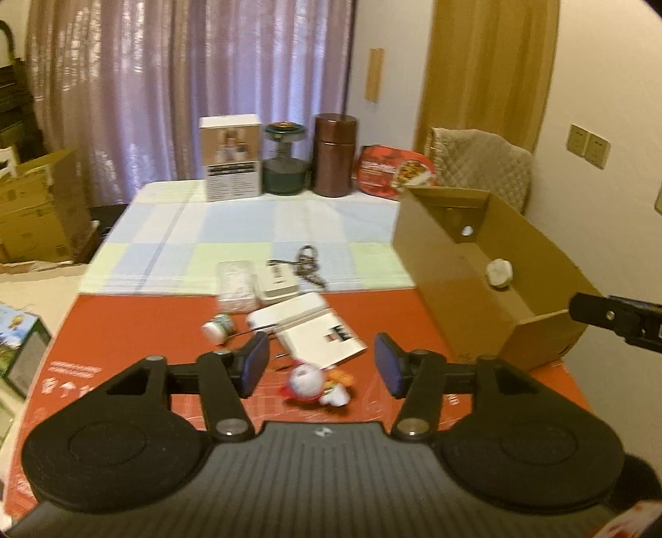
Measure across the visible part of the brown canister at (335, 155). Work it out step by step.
Physical span ≈ 9.8 cm
Edges: (312, 154), (354, 156)
Span in pixels = √((354 − 312)² + (156 − 154)²) = 42 px
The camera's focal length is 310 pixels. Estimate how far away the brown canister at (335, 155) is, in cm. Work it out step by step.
Depth = focal length × physical span / span in pixels = 310 × 9.8 / 42 = 72.3 cm
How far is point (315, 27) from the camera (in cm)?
117.7
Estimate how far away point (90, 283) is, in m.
0.430
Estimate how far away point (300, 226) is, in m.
0.623
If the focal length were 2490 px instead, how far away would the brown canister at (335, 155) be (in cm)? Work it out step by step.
Depth = focal length × physical span / span in pixels = 2490 × 9.8 / 42 = 581.0 cm
